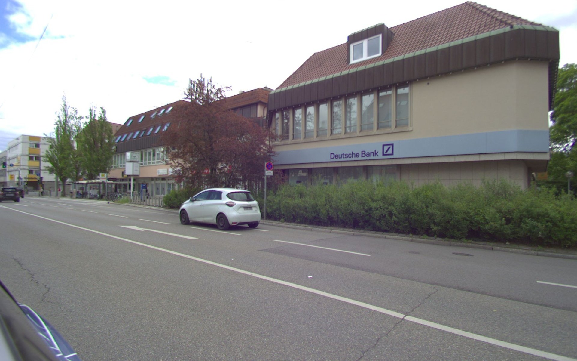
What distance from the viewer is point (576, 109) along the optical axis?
26094 mm

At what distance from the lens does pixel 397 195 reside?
1040 centimetres

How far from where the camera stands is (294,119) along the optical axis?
21.0 meters

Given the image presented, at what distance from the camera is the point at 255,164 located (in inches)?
622

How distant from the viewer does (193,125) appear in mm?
18867

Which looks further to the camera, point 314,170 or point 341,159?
point 314,170

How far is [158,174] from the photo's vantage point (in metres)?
40.1

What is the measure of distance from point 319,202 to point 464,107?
8145 millimetres

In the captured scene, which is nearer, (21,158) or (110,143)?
(110,143)

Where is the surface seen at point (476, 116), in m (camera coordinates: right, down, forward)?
(8.69, -2.75, 13.54)

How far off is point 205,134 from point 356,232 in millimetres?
12836

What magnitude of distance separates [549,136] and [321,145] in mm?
10809

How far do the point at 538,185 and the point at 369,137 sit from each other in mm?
9023

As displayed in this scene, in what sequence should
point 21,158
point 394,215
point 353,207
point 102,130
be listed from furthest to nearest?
point 21,158 > point 102,130 > point 353,207 > point 394,215

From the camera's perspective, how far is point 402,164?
1558 cm

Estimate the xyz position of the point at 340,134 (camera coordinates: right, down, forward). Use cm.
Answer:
(341, -265, 1828)

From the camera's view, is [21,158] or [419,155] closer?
[419,155]

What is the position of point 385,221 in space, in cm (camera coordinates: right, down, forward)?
(341, 138, 1012)

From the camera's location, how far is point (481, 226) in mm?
8285

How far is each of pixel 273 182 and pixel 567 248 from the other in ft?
40.5

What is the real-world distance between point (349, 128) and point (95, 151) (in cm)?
3607

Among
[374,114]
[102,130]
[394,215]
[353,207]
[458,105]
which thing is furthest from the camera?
[102,130]

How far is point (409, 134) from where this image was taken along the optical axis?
50.6 feet
